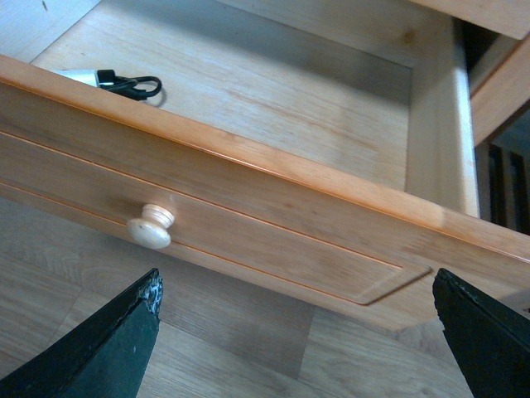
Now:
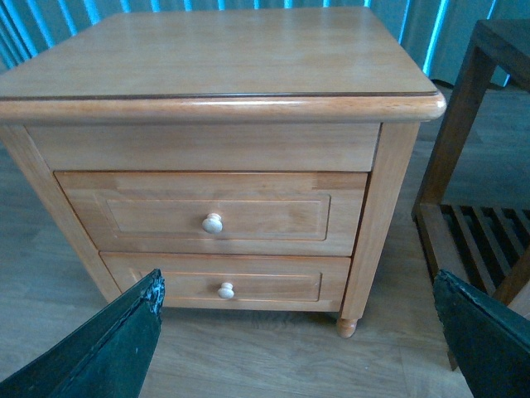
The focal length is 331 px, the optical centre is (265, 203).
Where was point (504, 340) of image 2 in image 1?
on the gripper
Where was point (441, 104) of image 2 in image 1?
out of view
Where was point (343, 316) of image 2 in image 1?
hidden
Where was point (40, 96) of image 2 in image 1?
out of view
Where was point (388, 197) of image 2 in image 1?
[514, 91]
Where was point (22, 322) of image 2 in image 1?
out of view
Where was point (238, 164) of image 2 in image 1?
out of view
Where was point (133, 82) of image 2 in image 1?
out of view
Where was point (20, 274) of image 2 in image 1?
out of view
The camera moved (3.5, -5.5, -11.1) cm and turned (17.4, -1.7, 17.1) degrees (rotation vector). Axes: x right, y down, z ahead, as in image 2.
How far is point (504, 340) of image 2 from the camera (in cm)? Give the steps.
In image 1: it moves with the camera, so can't triangulate
Estimated depth ≈ 7.3 cm
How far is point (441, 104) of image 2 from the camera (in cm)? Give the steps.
In image 1: out of view, so can't triangulate
Estimated depth ≈ 30.0 cm
